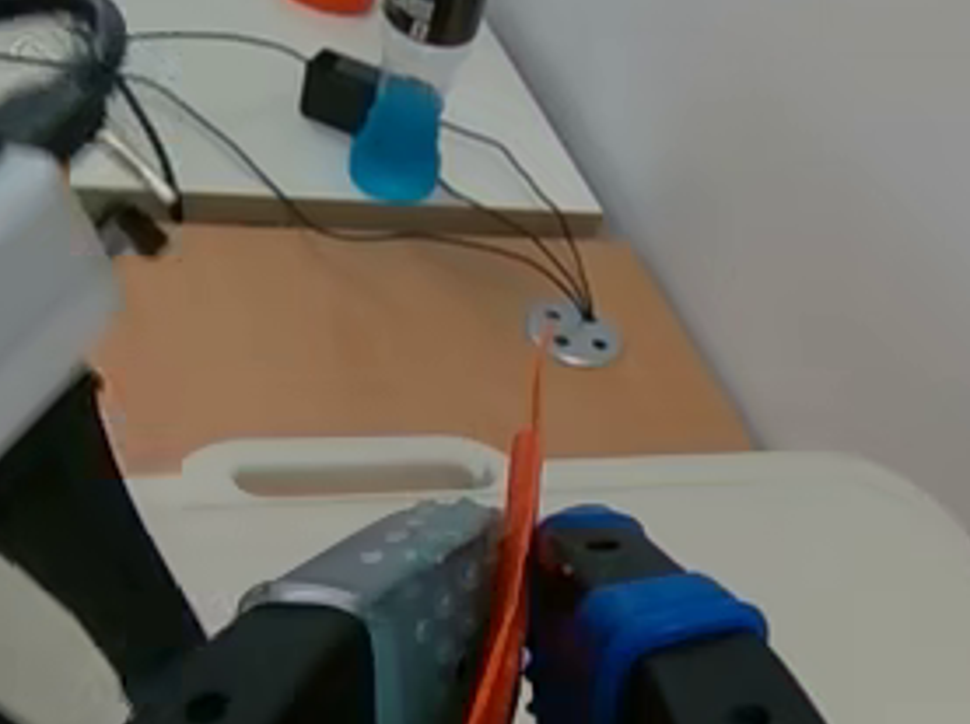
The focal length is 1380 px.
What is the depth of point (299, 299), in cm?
94.6
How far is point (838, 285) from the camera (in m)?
0.910
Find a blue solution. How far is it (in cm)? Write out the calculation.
Pixel: (400, 141)
Edge pixels: (393, 201), (400, 79)
Span in the image = √((400 − 393)² + (201 − 79)²) = 122 px
Actual span ≈ 9.2 cm
Depth = focal length × actual span ÷ span in the image = 1380 × 9.2 ÷ 122 = 104.1 cm
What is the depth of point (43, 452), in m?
0.250
